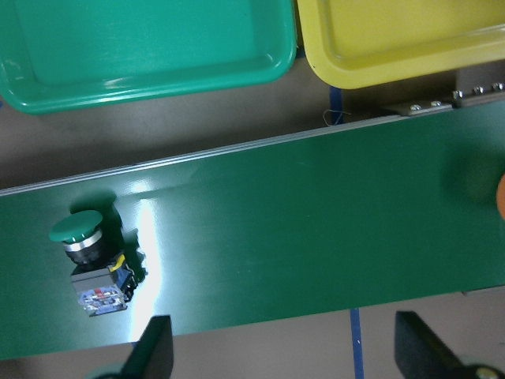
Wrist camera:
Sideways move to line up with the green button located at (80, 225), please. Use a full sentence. The side-to-side move that centers the gripper on the green button located at (80, 225) is 140 mm left.
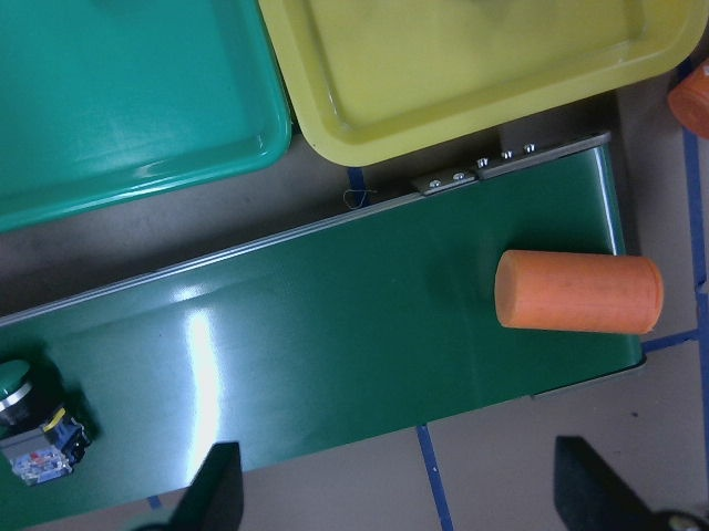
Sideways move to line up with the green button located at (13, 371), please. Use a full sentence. The side-to-side move that centers the gripper on the green button located at (13, 371) is 230 mm left.
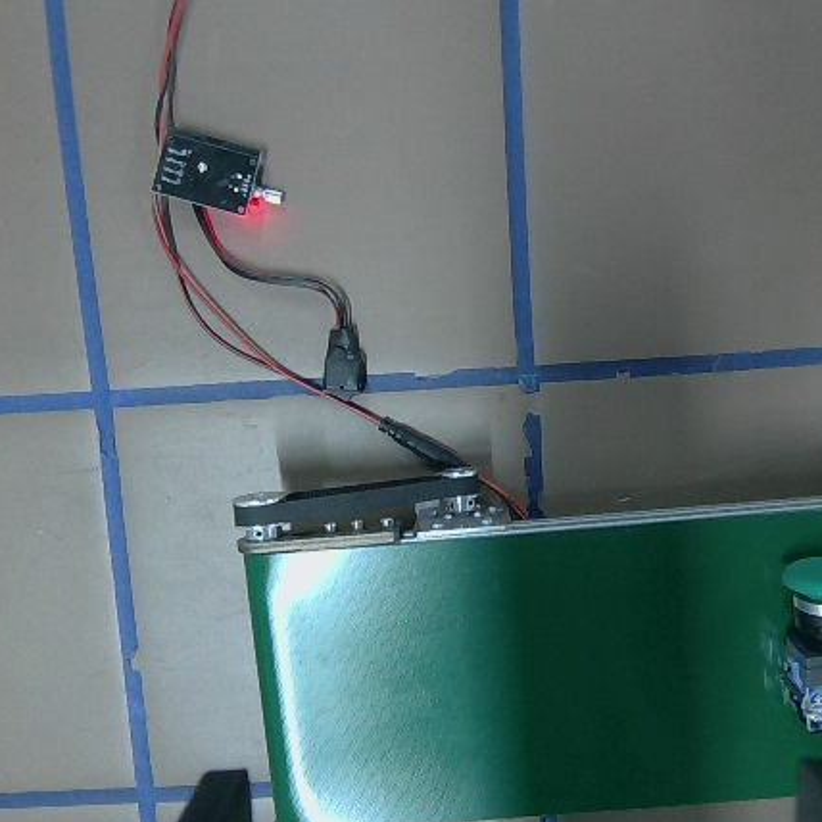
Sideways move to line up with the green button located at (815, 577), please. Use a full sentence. The side-to-side move that centers the gripper on the green button located at (815, 577) is 162 mm right.
